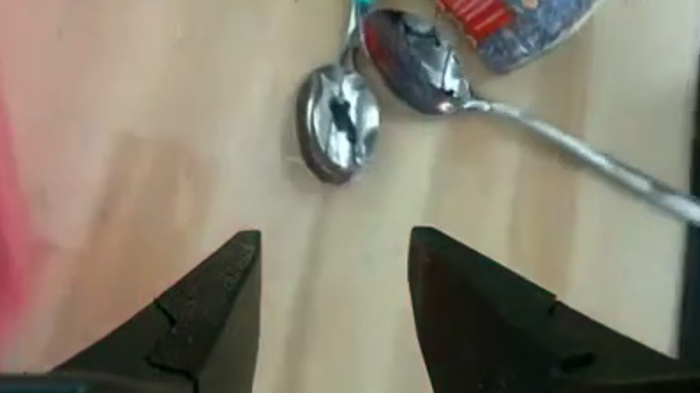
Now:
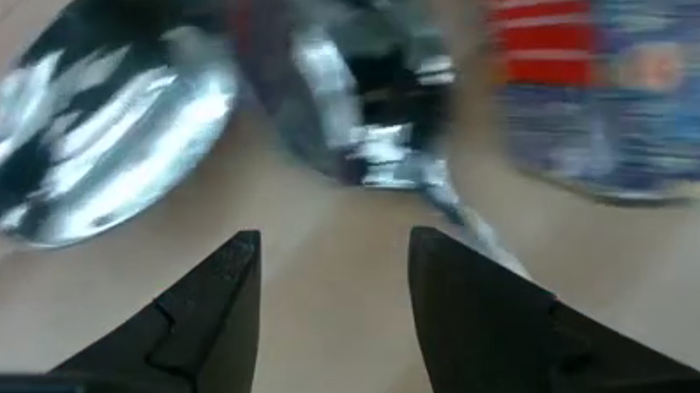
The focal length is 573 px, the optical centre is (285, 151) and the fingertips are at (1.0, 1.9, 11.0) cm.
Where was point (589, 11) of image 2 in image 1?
out of view
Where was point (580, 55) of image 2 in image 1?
[500, 12]
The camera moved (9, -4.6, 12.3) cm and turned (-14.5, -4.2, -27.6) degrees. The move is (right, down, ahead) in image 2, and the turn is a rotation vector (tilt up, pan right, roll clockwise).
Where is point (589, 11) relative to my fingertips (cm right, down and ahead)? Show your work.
Match in image 1: out of view, so can't triangulate
Depth ~ 9.0 cm
Right of the camera = (x - centre x) * depth / focal length = (589 - 285) * 9.0 / 573 = 4.8 cm
Down from the camera = (y - centre y) * depth / focal length = (11 - 151) * 9.0 / 573 = -2.2 cm
From the fingertips = (right, down, depth) - fingertips = (4.8, -2.2, 9.0) - (1.0, 1.9, 11.0) = (3.8, -4.1, -2.0) cm
Is that point where the fingertips would close? no
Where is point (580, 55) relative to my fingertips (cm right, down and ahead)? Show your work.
Match in image 1: (500, 12)
Lens distortion: small
With the camera's turn undone = (500, 12) rotated by (14.5, 4.2, 27.6) degrees = (648, -12)
Parallax in x = 648 - 580 = 68 px
Pixels from centre = 648 - 285 = 363 px
Depth = (focal length * move right - pixels from centre * move ahead) / parallax = (573 * 9 - 363 * 12.3) / 68 = (5157 - 4464.9) / 68 = 692.1 / 68 = 10.2 cm
Right of the camera = (x - centre x) * depth / focal length = (580 - 285) * 10.2 / 573 = 5.3 cm
Down from the camera = (y - centre y) * depth / focal length = (55 - 151) * 10.2 / 573 = -1.7 cm
From the fingertips = (right, down, depth) - fingertips = (5.3, -1.7, 10.2) - (1.0, 1.9, 11.0) = (4.3, -3.6, -0.8) cm
Is that point where the fingertips would close? no
